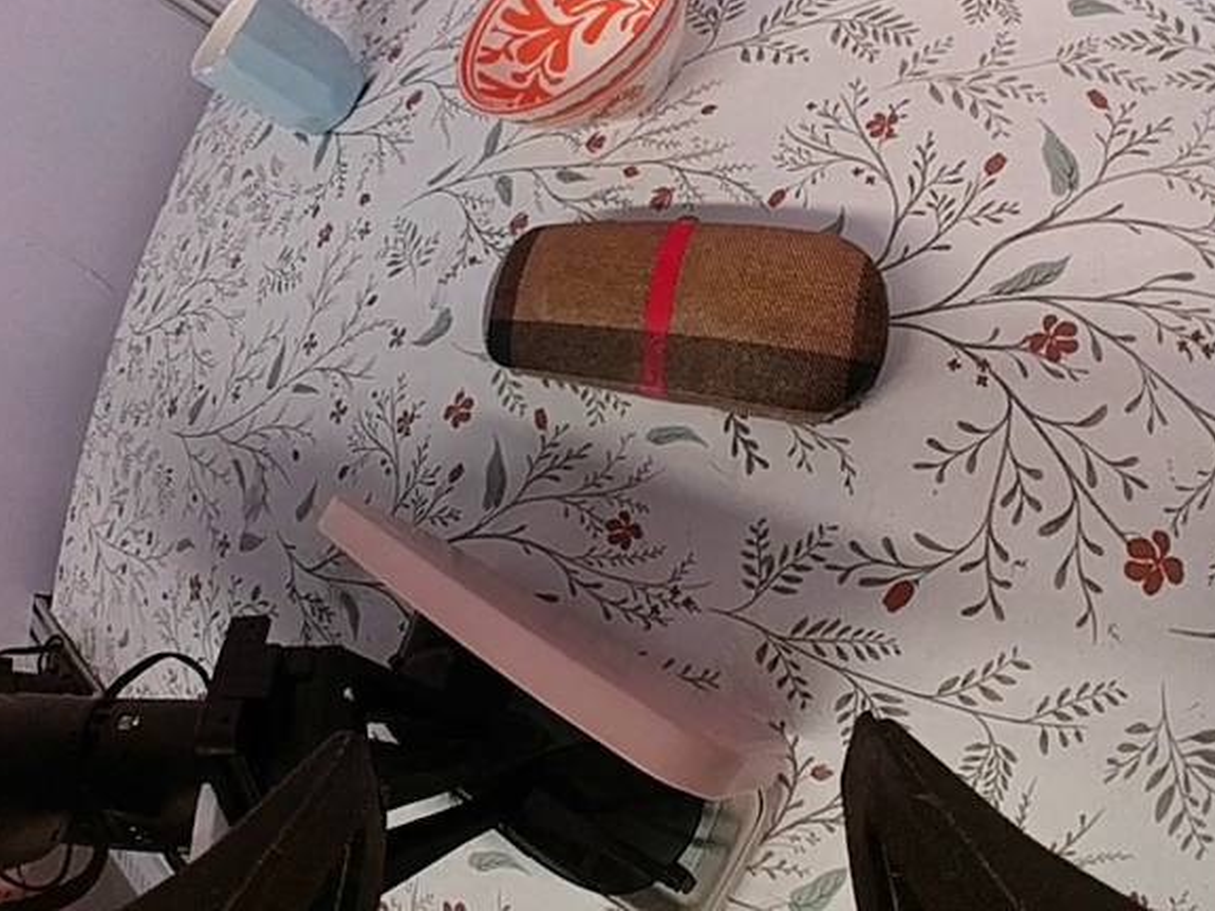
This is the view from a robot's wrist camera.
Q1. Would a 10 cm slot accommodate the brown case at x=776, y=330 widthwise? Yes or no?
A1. Yes.

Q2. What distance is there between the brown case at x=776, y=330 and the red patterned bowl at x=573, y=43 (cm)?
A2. 20.8 cm.

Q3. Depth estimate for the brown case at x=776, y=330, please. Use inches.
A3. 8.3 in.

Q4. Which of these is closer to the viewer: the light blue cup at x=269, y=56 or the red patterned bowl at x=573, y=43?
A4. The red patterned bowl.

